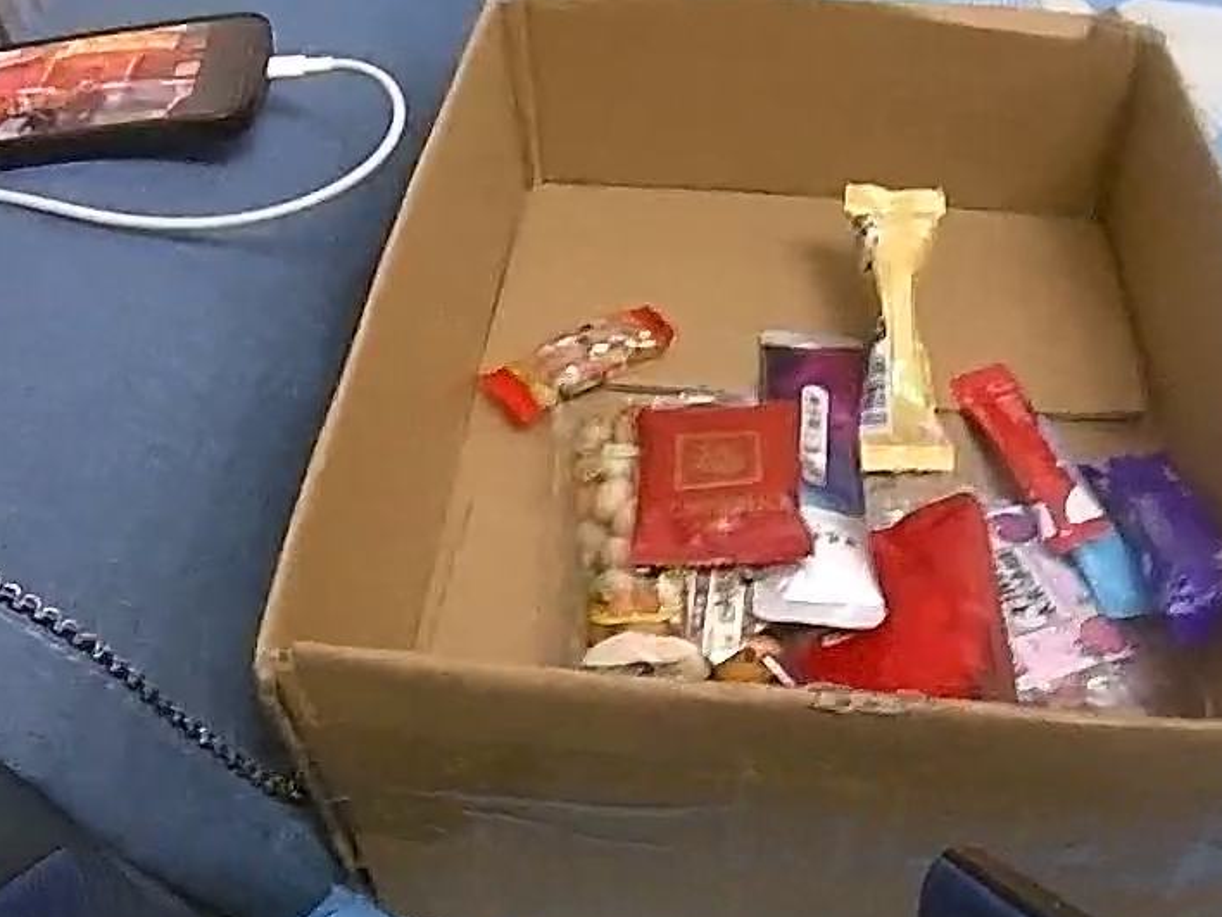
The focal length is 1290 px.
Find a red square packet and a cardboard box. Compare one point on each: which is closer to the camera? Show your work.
Red square packet: at (722, 477), depth ≈ 39.7 cm
Cardboard box: at (665, 151), depth ≈ 54.4 cm
Compare the depths: 39.7 < 54.4
Answer: red square packet
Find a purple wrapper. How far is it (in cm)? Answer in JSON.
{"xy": [1164, 517], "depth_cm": 37.4}
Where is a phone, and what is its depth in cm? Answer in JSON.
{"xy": [176, 80], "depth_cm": 40.5}
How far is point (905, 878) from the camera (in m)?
0.32
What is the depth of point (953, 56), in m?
0.48
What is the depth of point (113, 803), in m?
0.31
